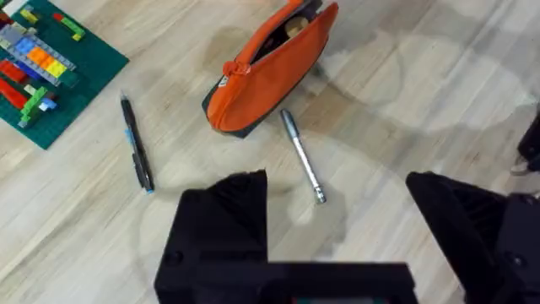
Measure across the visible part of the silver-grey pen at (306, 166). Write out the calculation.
Real size ≈ 14.1 cm
Opposite edges: (283, 109), (322, 203)
Size in pixels = √((322 − 283)² + (203 − 109)²) = 102 px
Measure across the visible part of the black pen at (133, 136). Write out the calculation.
Real size ≈ 14.2 cm
Opposite edges: (122, 93), (149, 192)
Size in pixels = √((149 − 122)² + (192 − 93)²) = 103 px
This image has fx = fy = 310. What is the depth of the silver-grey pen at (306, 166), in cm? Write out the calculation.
Depth = focal length × real size / size in pixels = 310 × 14.1 / 102 = 42.9 cm
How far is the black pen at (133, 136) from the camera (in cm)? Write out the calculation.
Depth = focal length × real size / size in pixels = 310 × 14.2 / 103 = 42.7 cm
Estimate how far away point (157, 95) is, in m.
0.426
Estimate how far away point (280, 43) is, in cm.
38.3
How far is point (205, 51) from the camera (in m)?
0.446
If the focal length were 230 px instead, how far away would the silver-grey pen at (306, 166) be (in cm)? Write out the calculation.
Depth = focal length × real size / size in pixels = 230 × 14.1 / 102 = 31.8 cm
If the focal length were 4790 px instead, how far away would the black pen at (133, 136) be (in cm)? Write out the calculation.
Depth = focal length × real size / size in pixels = 4790 × 14.2 / 103 = 660.4 cm
